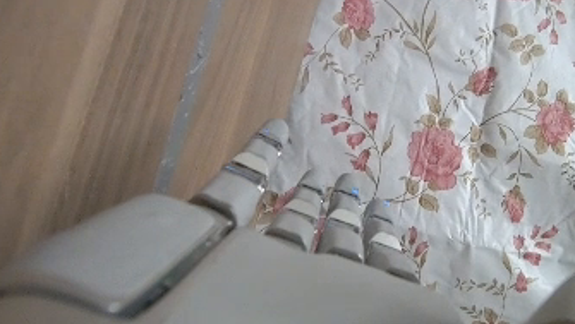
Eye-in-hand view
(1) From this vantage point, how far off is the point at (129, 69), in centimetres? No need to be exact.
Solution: 19
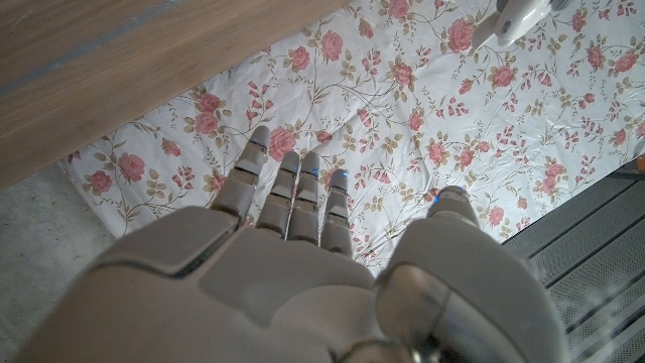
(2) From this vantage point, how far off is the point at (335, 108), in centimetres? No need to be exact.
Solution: 63
